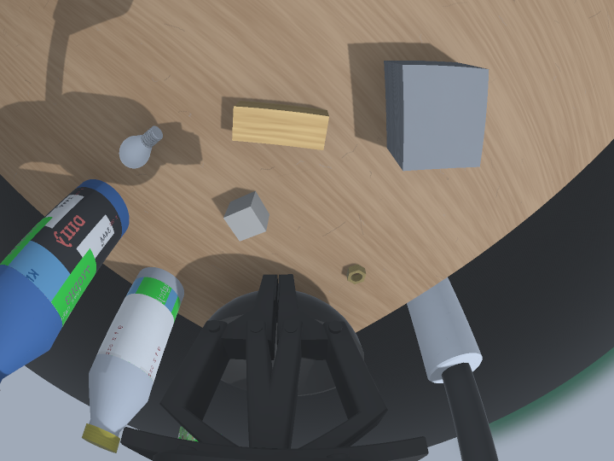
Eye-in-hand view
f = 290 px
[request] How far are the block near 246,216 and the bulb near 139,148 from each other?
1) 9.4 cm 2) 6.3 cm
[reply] 1
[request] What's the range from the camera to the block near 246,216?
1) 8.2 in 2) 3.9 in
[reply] 1
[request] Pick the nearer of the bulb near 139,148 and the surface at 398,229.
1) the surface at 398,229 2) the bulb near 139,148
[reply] 2
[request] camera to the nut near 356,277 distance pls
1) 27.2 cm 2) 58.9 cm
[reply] 1
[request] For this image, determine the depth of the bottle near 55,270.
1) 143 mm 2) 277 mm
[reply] 1
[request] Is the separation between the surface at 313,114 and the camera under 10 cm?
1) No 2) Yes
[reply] 1
